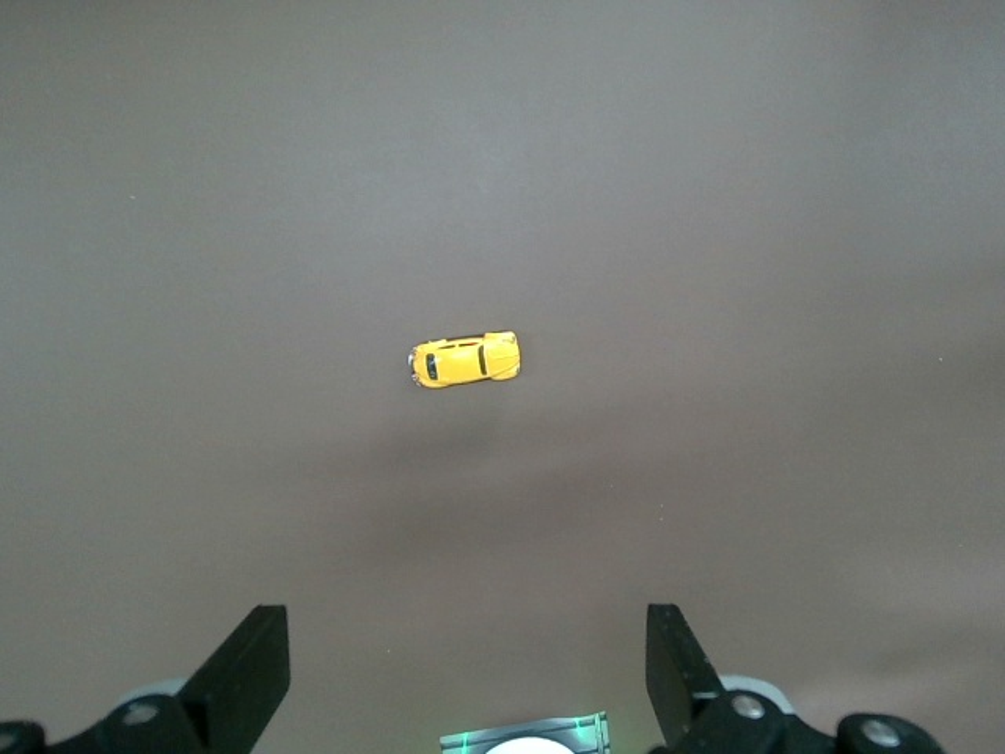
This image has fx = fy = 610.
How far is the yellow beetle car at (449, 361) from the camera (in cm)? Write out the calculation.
Physical size ≈ 10.7 cm
Endpoints: (412, 366), (519, 353)
Size in the image = √((519 − 412)² + (366 − 353)²) = 108 px
Distance from the camera = focal length × physical size ÷ size in the image = 610 × 10.7 ÷ 108 = 60.4 cm
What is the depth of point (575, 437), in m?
0.65
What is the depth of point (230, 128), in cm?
57.5
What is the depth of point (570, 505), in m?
0.66
